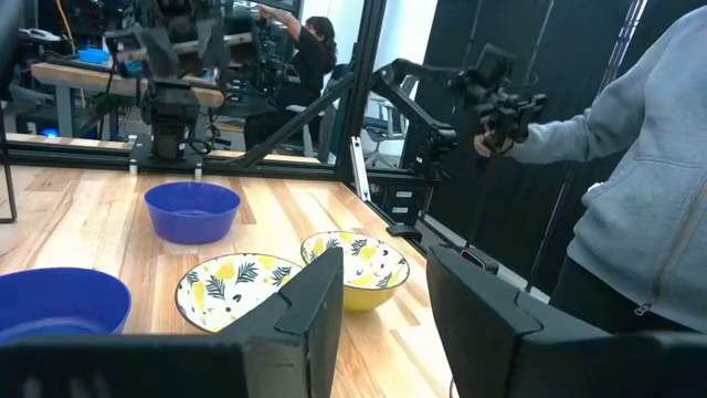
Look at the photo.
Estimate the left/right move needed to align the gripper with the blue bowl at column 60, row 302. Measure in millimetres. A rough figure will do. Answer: Left by 255 mm.
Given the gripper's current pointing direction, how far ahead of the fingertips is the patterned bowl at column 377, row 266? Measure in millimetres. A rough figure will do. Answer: Roughly 291 mm.
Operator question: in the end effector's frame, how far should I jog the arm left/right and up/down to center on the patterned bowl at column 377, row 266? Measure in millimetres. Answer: Right by 15 mm, down by 169 mm.
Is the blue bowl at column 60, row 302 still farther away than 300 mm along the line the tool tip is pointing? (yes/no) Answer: No.
